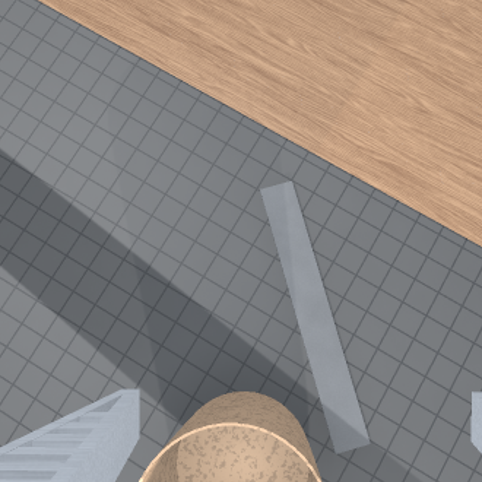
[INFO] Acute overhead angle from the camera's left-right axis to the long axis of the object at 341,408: 75 degrees
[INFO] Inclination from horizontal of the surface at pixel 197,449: 0 degrees
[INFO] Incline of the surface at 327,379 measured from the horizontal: 0 degrees
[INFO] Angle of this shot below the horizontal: 80 degrees
